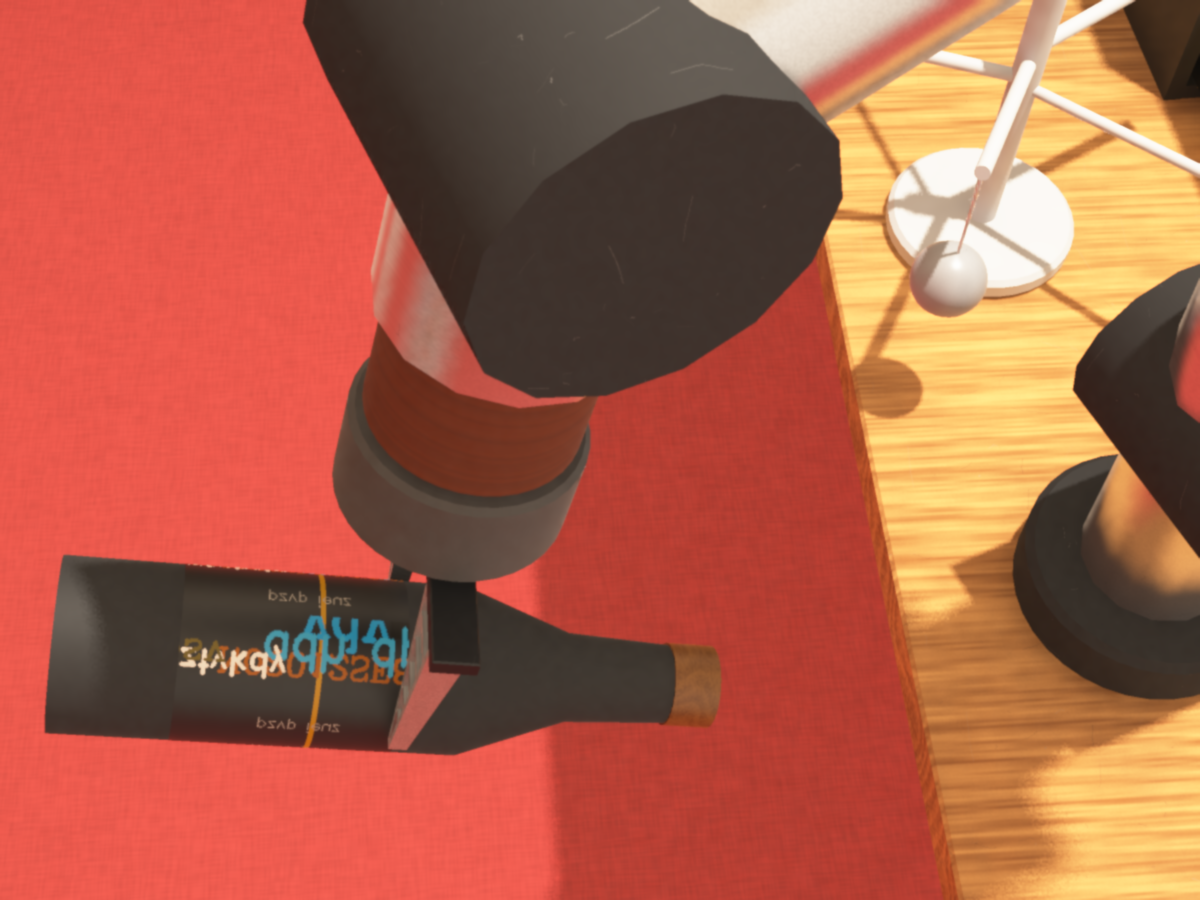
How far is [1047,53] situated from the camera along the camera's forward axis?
93.0 cm

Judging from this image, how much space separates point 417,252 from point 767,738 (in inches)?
50.16

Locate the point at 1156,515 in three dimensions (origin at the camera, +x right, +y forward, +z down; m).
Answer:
(0.253, 0.809, 0.030)

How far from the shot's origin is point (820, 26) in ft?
1.32

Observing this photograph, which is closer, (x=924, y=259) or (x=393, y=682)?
(x=393, y=682)

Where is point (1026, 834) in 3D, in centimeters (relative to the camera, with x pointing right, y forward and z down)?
(20.1, 83.7, 18.1)

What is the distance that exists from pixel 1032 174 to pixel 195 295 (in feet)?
3.67

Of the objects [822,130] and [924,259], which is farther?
[924,259]

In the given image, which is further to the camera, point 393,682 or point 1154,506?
point 1154,506

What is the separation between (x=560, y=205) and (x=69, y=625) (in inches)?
10.68

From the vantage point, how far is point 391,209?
45.7cm

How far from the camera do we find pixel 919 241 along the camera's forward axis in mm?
1026

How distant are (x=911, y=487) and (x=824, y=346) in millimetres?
994

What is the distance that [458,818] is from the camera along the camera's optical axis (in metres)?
1.60

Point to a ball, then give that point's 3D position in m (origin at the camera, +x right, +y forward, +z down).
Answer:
(948, 279), at (0.175, 0.892, -0.086)

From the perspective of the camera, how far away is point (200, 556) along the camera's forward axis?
1.75 m

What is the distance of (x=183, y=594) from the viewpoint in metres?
0.59

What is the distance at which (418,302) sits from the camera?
0.45m
